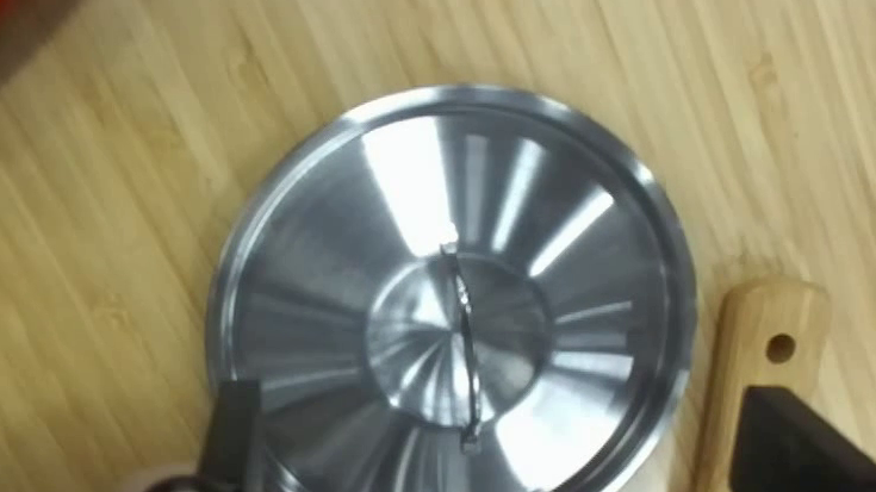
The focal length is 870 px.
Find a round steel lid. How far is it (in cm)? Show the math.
Pixel: (342, 327)
Opposite edges: (240, 221), (665, 424)
Apparent size = √((665 - 240)² + (424 - 221)²) = 471 px
Physical size ≈ 12.0 cm
Distance from the camera = focal length × physical size / apparent size = 870 × 12.0 / 471 = 22.2 cm
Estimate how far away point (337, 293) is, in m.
0.21
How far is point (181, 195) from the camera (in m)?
0.21
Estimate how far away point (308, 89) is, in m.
0.20
